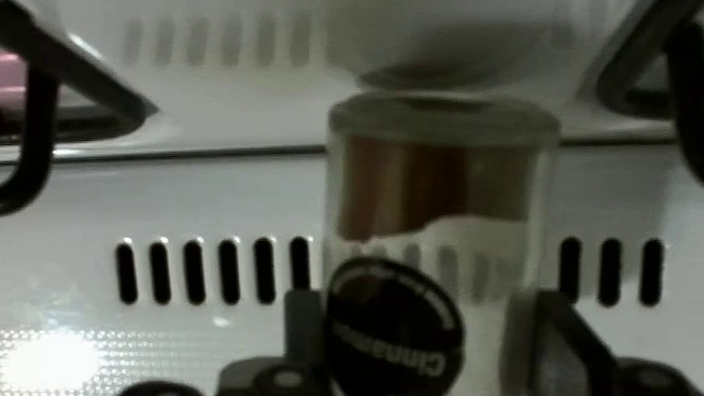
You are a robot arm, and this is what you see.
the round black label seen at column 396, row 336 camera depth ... 5.6 inches.
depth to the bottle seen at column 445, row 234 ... 5.5 inches.
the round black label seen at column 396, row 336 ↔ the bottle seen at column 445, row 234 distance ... 0.8 inches.
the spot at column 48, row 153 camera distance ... 6.3 inches.
